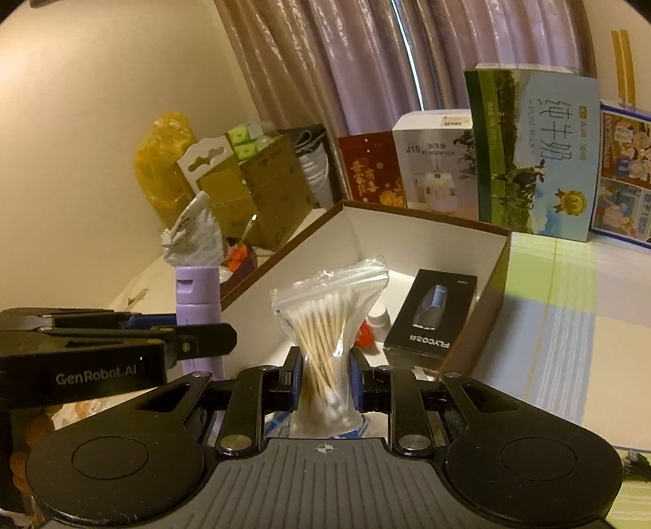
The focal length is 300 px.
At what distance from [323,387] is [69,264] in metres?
1.591

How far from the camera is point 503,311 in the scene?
0.341 metres

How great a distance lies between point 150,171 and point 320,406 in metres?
1.497

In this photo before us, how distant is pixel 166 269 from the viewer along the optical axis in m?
1.381

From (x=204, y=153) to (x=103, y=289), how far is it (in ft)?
2.868

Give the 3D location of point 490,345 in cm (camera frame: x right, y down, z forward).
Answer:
(19.4, 7.5, 31.4)

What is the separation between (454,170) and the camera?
0.431 metres

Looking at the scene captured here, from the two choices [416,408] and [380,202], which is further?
[380,202]

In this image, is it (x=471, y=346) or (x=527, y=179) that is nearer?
(x=471, y=346)

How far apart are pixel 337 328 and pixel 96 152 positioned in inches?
62.70

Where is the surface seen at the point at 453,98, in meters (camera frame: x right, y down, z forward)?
(0.554, -0.789, 1.057)

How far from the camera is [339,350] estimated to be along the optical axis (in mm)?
129

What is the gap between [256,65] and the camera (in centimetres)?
145.2

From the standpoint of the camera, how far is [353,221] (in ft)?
1.452

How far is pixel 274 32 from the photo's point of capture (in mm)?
1226

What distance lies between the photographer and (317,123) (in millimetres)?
1522
